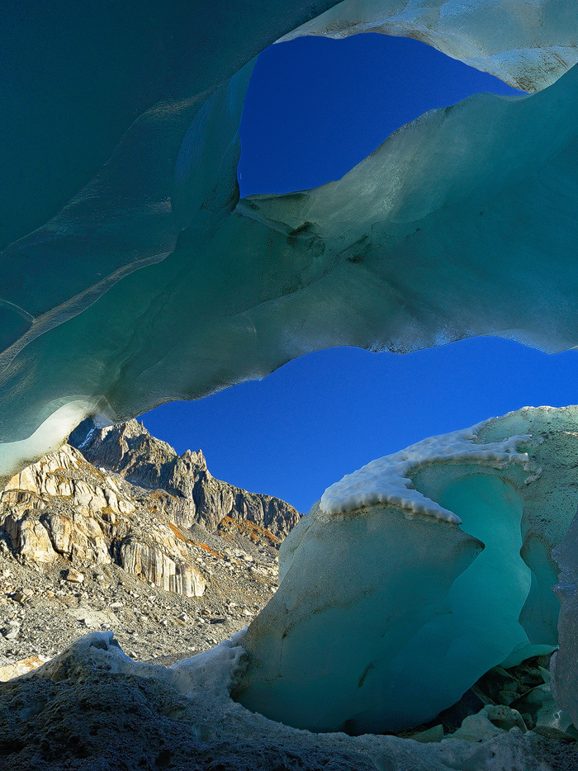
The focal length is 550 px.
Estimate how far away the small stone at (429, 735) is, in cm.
361.3
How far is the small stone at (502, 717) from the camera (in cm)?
398.6
